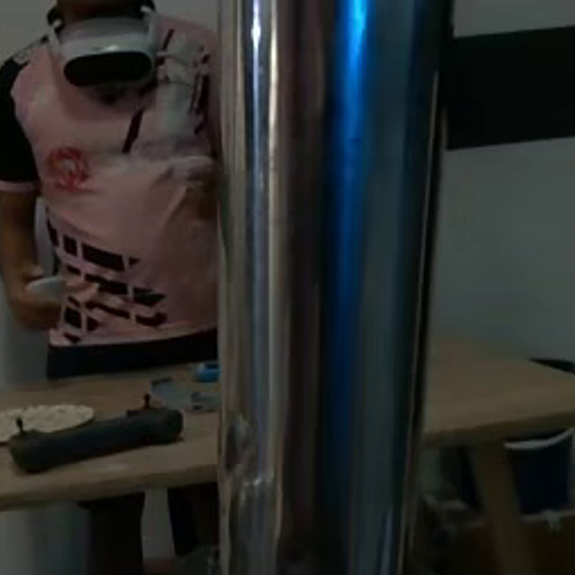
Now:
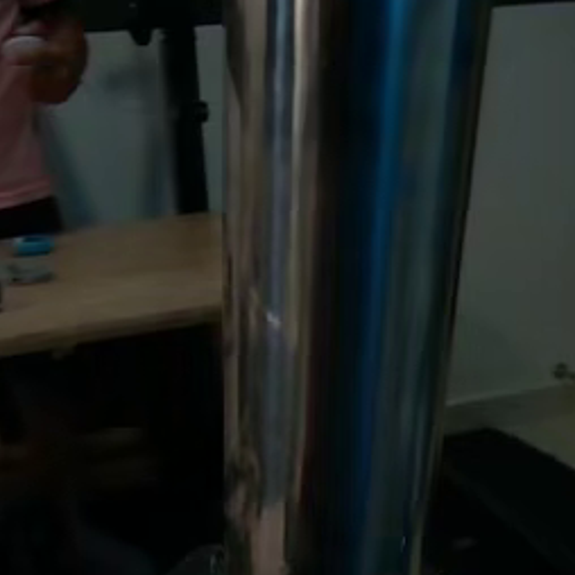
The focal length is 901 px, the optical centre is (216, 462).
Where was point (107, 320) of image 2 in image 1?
hidden
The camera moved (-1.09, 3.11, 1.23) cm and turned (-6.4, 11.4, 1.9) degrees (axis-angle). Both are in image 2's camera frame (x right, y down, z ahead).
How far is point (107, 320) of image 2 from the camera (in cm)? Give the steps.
Same point in image 1: hidden, so can't triangulate
Estimated depth ≈ 89.7 cm
